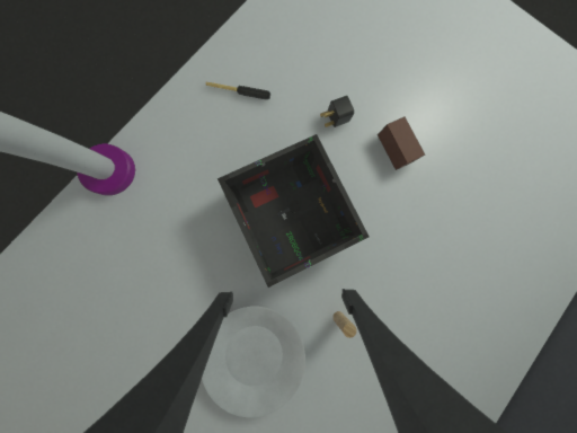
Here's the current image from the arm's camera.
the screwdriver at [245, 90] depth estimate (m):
0.458
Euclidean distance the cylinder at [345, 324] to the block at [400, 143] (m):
0.317
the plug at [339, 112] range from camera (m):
0.435
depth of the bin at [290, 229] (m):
0.446
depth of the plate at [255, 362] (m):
0.417
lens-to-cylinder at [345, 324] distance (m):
0.371
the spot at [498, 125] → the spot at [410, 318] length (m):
0.420
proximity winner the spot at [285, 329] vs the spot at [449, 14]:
spot at [285, 329]
